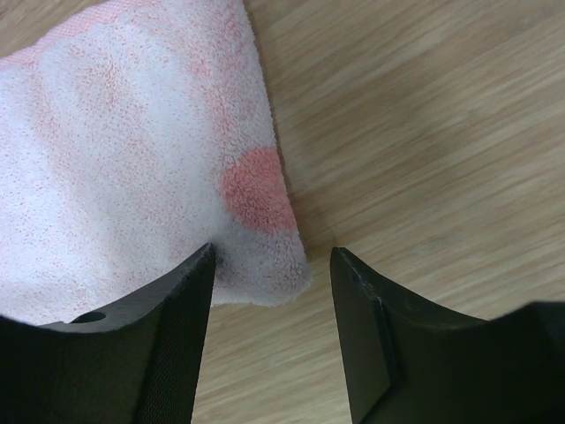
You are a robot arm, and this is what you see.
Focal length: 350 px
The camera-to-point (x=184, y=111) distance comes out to 14 centimeters.
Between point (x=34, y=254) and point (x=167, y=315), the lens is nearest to point (x=167, y=315).
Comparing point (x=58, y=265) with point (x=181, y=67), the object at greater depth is point (x=58, y=265).
